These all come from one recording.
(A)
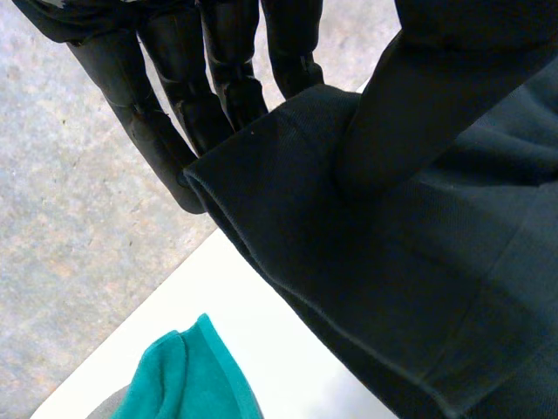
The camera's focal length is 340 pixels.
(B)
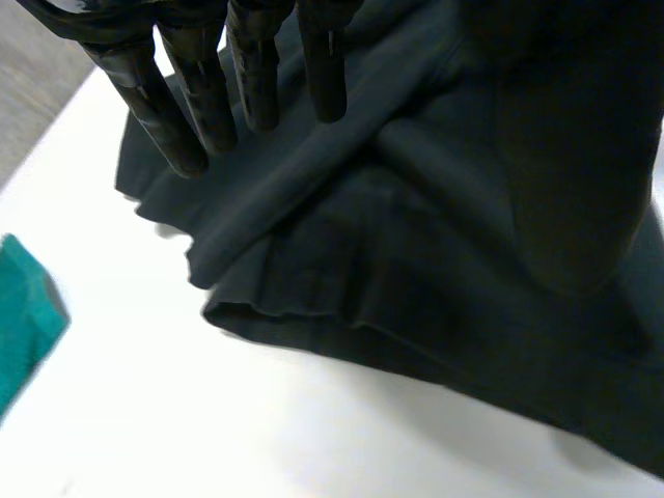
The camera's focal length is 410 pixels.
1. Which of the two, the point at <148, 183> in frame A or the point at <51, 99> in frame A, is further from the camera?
point at <148, 183> in frame A
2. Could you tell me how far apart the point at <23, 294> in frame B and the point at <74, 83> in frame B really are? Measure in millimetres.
479
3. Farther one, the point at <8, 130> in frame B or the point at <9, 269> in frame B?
point at <8, 130> in frame B
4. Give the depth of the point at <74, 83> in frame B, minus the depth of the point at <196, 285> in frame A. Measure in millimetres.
118
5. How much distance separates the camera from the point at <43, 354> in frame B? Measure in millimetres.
352
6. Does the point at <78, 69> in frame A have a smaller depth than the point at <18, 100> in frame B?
Yes.
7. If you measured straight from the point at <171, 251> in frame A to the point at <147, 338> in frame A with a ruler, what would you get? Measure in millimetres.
174
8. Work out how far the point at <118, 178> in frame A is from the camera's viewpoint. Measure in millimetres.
595
